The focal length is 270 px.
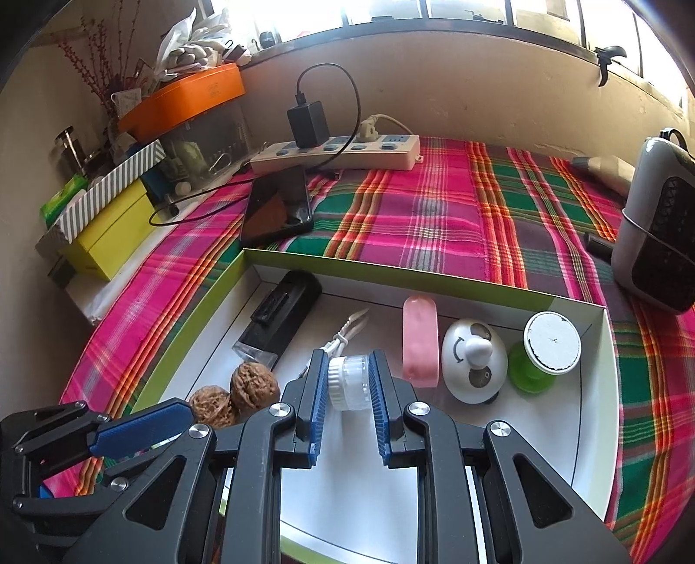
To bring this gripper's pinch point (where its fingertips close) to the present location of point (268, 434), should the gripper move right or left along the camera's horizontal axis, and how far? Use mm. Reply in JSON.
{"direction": "left", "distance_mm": 24}

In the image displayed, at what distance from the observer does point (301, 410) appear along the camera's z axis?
0.081 m

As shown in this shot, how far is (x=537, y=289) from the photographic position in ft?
0.510

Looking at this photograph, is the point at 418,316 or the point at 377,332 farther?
the point at 377,332

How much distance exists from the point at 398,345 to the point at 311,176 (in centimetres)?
26.9

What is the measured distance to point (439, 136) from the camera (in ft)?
1.277

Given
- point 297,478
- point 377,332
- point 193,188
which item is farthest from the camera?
point 193,188

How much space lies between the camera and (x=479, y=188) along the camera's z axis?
25.2 cm

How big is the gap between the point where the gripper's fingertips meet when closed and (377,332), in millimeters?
37

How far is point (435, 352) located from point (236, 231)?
0.801 feet

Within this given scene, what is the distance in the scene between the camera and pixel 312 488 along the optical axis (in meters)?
0.106

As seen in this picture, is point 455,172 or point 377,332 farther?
point 455,172

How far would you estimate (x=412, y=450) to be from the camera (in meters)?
0.066

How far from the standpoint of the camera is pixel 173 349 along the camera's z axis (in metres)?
0.137

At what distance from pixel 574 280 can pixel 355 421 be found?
0.192m

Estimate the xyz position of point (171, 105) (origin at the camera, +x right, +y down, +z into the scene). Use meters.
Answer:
(-0.282, -0.302, 0.284)

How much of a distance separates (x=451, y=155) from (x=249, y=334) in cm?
34.4

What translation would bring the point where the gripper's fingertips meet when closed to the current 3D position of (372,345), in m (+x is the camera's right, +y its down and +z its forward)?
(0.015, -0.004, 0.025)

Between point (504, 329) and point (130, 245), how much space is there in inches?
19.00

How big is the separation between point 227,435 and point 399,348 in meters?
0.105

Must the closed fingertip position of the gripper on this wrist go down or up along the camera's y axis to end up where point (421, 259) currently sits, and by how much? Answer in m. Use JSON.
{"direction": "up", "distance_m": 0.060}

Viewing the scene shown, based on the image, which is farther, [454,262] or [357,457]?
[454,262]

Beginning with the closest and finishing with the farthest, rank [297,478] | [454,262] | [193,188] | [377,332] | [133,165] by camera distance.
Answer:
[297,478]
[377,332]
[454,262]
[133,165]
[193,188]

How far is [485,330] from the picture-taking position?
12.3 cm

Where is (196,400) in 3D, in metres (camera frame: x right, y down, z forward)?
(-0.078, 0.058, 0.117)

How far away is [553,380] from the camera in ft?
0.359

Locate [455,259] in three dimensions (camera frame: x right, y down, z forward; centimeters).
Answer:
(8.2, -2.4, 18.8)
